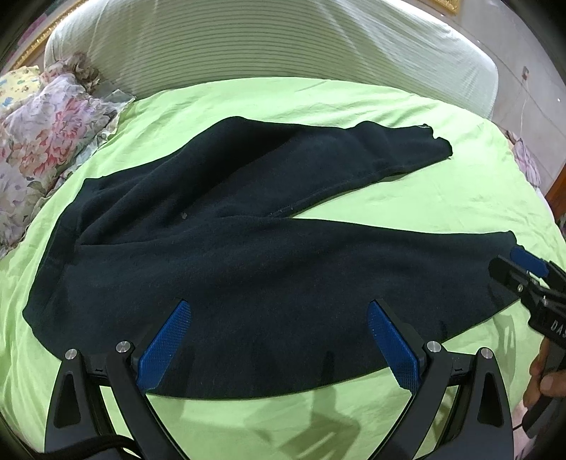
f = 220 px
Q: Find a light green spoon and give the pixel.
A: Can't see any light green spoon
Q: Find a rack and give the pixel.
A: No rack in this image
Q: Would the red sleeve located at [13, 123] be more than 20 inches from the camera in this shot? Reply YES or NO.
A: Not in frame
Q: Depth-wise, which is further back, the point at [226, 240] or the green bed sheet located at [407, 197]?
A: The green bed sheet located at [407, 197]
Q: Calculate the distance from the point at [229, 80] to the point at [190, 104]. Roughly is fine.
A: ~4 inches
